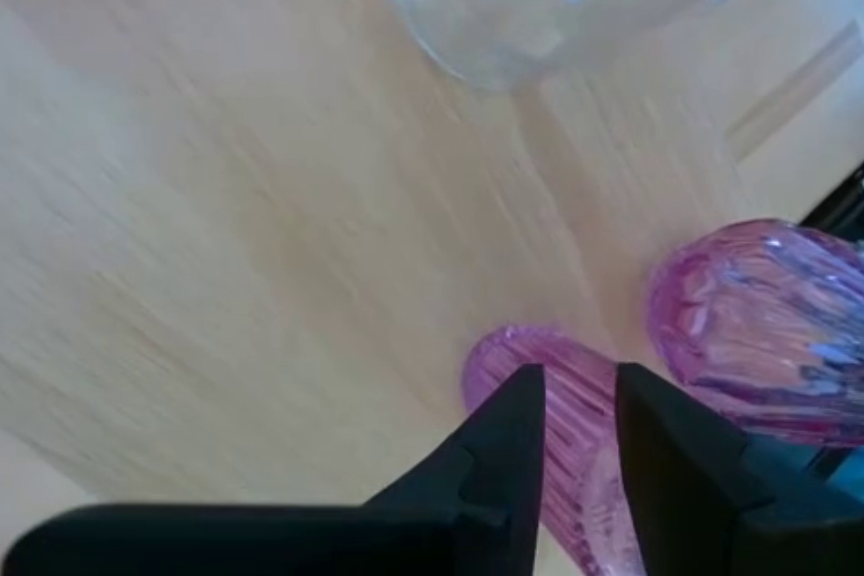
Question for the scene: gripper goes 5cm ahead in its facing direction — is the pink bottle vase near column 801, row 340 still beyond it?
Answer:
No.
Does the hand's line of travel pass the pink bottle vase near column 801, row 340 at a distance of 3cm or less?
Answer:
No.
